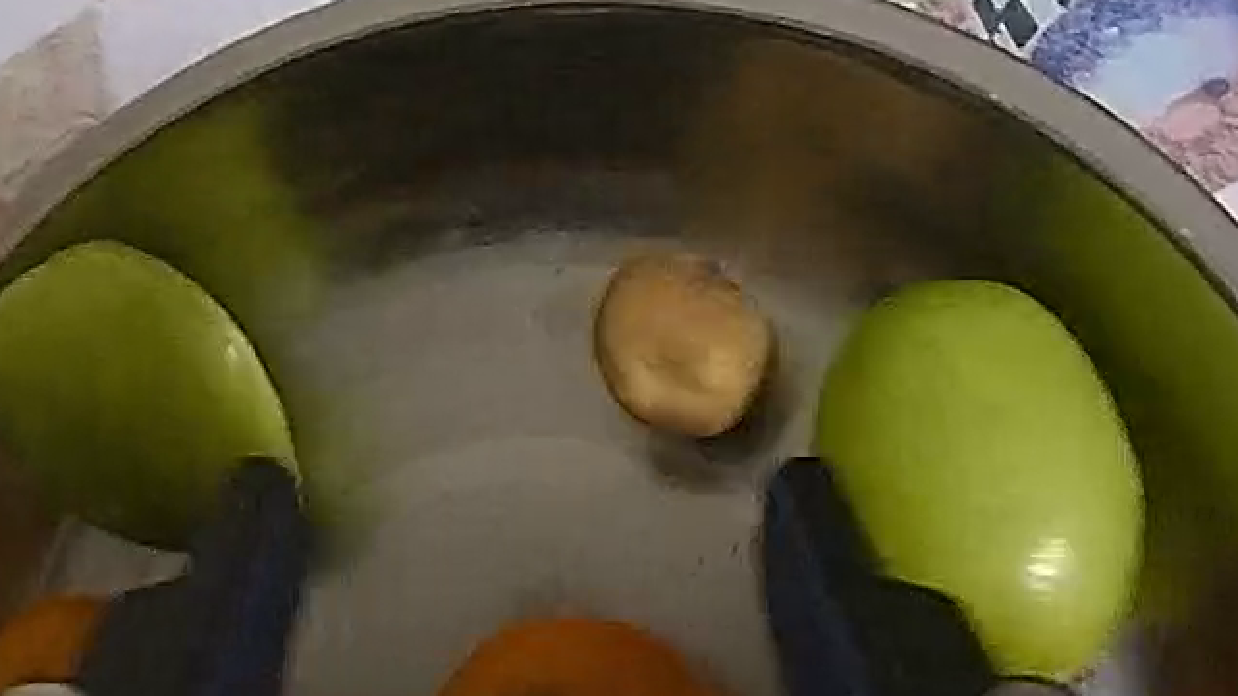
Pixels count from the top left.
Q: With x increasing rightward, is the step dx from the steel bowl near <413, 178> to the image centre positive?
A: Yes
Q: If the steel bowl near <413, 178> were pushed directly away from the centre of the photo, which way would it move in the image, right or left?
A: Left
